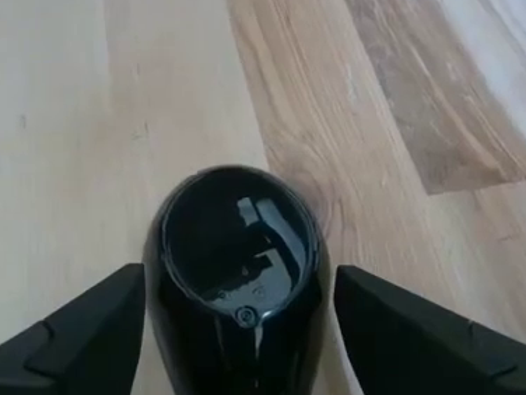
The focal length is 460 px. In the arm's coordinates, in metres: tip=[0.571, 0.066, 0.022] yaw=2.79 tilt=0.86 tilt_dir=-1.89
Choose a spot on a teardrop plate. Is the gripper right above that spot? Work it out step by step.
Teardrop plate: at (237, 254)
Where the gripper would land: (241, 280)
Gap right in the image ≈ -0.001 m
Gap up in the image ≈ 0.004 m
Image right, in the arm's axes = (cos(yaw), sin(yaw)) = (cos(2.79), sin(2.79)) = (-0.939, 0.344)
Image up, in the arm's axes = (-sin(yaw), cos(yaw)) = (-0.344, -0.939)
Move = gap right × image right + gap up × image up = -0.001 × (-0.939, 0.344) + 0.004 × (-0.344, -0.939) = (0.000, -0.004) m
Target = tip + move = (0.571, 0.066) + (0.000, -0.004) = (0.571, 0.062) m
Distance to move = √(0.000² + (-0.004)²) = 0.004 m
Lined up (within 0.02 m)? 0.004 < 0.02, so yes
